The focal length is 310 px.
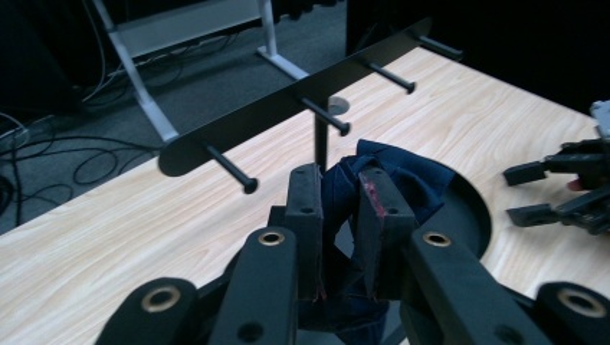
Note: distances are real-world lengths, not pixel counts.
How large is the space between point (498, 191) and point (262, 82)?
4.789 ft

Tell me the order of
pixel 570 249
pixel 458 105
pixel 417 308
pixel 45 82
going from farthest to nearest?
pixel 45 82 > pixel 458 105 > pixel 570 249 > pixel 417 308

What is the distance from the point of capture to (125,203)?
0.374m

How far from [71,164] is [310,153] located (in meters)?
1.281

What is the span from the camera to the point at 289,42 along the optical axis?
1980 millimetres

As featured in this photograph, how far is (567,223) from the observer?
0.293 m

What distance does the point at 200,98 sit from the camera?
1.579 meters

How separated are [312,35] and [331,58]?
0.318m

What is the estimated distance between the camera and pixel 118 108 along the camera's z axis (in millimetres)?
1517

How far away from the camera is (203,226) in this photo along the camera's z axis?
0.350m

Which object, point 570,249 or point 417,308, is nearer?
point 417,308

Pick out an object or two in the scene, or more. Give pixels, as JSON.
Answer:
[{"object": "raised cloth", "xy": [419, 176]}]

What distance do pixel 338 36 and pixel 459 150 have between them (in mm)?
1811

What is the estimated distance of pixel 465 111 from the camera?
1.549 feet

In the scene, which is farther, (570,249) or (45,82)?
(45,82)

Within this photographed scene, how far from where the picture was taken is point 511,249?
1.050 ft

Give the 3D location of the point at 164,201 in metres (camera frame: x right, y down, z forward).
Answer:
(-0.167, 0.036, 0.374)

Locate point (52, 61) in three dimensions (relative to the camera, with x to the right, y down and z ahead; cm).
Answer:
(-95.9, -42.4, 117.9)
